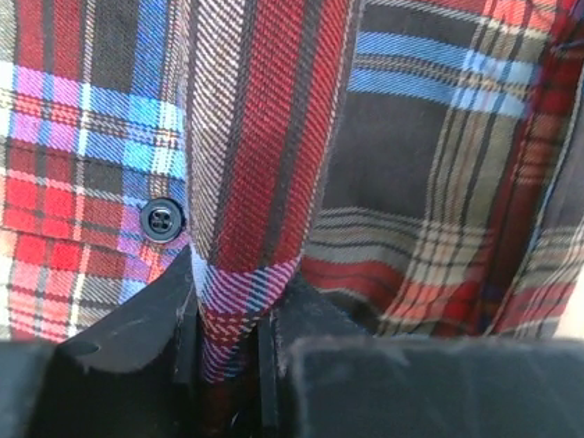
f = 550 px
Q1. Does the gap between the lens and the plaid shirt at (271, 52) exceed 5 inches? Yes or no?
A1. no

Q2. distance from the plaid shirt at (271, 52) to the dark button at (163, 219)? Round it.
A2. 4 inches

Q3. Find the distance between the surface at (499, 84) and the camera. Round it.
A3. 6 inches

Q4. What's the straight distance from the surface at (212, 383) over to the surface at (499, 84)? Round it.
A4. 4 inches

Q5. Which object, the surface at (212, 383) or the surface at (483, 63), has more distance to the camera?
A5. the surface at (483, 63)

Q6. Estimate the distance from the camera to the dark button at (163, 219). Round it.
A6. 7 inches

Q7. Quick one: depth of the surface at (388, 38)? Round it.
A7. 6 inches

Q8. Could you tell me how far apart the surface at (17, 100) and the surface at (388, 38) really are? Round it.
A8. 4 inches

